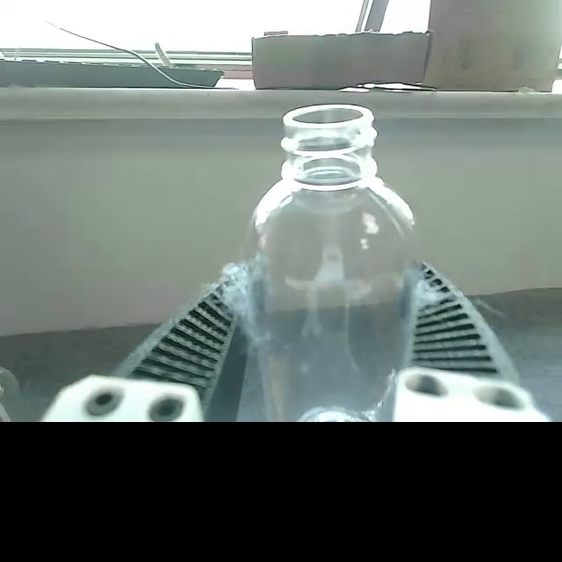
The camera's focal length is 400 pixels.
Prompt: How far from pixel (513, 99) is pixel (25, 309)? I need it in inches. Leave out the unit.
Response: 23.4

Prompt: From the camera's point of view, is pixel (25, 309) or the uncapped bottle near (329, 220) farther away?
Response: pixel (25, 309)

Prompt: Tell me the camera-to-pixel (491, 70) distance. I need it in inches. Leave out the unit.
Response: 18.8

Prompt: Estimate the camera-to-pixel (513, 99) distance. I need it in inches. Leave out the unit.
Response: 17.7

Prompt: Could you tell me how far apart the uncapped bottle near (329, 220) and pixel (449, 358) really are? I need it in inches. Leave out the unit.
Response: 1.8

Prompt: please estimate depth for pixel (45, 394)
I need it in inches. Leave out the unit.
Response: 13.9

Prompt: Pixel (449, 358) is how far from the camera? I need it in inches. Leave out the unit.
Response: 3.5

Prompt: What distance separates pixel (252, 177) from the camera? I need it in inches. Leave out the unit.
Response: 17.8

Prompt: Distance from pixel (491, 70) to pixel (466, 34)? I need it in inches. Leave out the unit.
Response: 2.1

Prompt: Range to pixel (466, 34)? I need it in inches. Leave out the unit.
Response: 18.4

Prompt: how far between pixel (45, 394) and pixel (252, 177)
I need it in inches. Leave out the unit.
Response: 11.3

